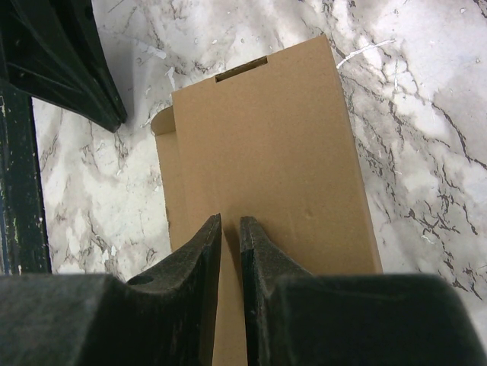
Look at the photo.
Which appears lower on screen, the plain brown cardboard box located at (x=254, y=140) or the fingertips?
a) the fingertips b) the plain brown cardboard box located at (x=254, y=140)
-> a
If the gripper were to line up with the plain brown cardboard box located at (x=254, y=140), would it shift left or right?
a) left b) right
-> b
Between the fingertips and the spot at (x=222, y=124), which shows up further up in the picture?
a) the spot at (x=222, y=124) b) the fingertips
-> a
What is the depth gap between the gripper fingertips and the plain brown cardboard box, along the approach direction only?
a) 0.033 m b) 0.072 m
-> a
